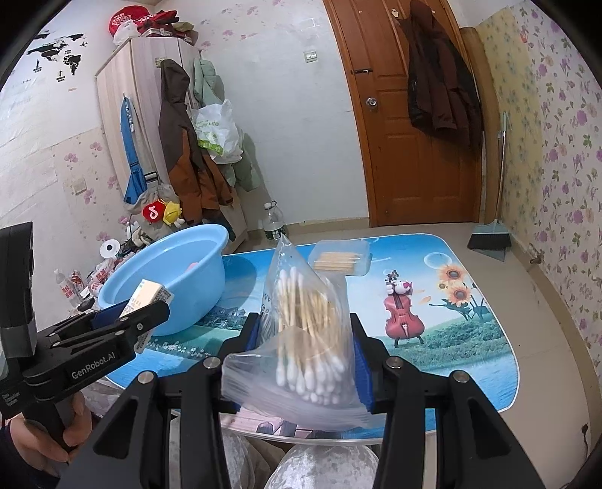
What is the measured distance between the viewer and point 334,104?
1.248 metres

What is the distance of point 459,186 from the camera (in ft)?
4.298

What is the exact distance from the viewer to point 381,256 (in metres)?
0.376

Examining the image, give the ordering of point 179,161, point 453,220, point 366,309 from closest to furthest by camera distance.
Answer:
point 366,309
point 179,161
point 453,220

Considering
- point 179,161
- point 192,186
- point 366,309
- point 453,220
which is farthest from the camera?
point 453,220

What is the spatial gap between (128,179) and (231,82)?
99.5 cm

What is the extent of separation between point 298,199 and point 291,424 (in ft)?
5.332

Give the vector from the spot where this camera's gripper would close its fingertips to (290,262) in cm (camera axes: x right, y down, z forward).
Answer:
(-0.8, -3.4, 0.2)

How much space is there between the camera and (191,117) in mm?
1006

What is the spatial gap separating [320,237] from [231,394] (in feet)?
5.359

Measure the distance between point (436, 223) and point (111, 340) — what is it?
1.827 meters

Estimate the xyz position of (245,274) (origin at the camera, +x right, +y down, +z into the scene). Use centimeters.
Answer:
(-10.3, 3.0, 41.9)

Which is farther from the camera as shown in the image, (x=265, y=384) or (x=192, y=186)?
(x=192, y=186)

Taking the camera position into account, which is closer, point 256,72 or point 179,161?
point 179,161

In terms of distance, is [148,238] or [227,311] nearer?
[227,311]

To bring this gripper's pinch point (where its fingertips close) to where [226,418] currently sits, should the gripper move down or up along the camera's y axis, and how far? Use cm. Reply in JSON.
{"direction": "down", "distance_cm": 12.2}

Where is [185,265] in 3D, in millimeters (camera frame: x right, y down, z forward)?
(-242, 14, 438)

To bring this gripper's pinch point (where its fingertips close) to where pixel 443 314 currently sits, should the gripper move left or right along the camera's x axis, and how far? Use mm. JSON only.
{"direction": "right", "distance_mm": 171}

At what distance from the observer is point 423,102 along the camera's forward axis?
94.1cm

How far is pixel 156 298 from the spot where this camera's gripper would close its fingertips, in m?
0.133

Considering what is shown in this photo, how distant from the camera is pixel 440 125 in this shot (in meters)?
0.973

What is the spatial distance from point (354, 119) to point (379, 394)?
1575 mm

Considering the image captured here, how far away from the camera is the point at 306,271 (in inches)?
5.09

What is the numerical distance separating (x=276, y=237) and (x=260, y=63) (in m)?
1.308

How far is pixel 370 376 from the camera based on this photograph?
0.068 meters

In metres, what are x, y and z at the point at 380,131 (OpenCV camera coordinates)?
(0.511, -0.824, 1.272)

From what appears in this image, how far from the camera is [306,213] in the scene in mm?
1736
